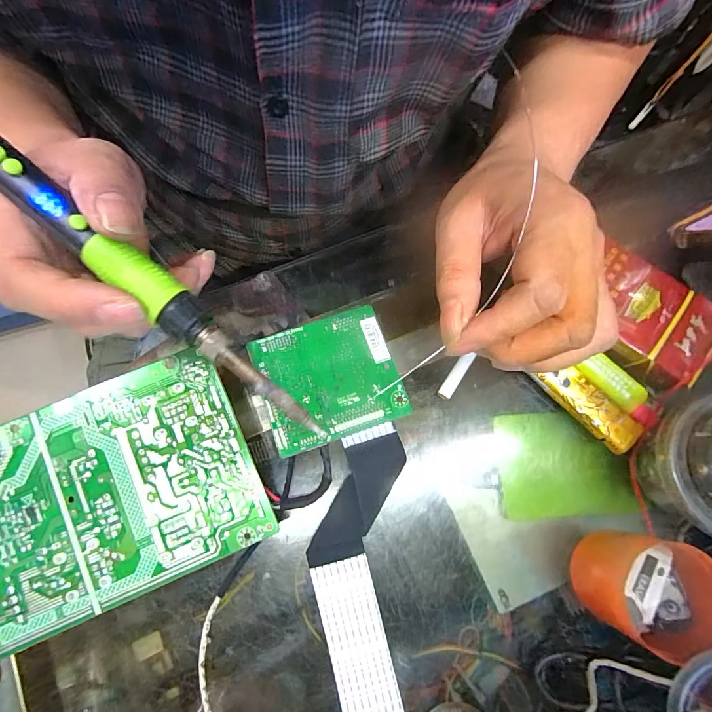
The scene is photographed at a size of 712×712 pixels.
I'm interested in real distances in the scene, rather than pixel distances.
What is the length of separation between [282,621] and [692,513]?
22.3 centimetres

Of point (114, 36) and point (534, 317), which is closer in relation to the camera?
point (534, 317)

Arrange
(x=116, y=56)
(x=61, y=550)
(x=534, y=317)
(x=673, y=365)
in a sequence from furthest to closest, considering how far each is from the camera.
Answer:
(x=116, y=56) → (x=673, y=365) → (x=61, y=550) → (x=534, y=317)

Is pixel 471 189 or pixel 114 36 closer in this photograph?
pixel 471 189

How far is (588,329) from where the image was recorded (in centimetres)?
17.5

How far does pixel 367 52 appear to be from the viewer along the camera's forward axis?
0.215 meters

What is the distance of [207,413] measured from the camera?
0.685ft

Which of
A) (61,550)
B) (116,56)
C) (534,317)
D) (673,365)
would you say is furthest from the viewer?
(116,56)

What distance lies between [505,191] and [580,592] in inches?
8.57

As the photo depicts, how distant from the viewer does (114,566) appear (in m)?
0.191

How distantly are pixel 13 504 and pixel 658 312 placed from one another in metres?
0.381

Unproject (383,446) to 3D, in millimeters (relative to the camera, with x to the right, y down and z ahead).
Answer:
(15, 51, 215)

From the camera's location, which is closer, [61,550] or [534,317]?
[534,317]

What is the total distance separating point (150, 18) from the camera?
0.234m

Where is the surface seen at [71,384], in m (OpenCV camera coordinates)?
(-0.753, 0.077, 0.998)

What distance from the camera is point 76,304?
0.479 ft

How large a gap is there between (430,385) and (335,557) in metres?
0.116

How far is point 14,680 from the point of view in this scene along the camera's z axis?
195 millimetres

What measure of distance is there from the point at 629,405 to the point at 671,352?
0.038 metres

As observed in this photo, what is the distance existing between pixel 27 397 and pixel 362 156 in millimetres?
1175

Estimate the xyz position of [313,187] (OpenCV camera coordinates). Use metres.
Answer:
(-0.032, -0.123, 0.292)

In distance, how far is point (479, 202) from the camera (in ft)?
0.675

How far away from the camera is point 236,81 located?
9.81 inches
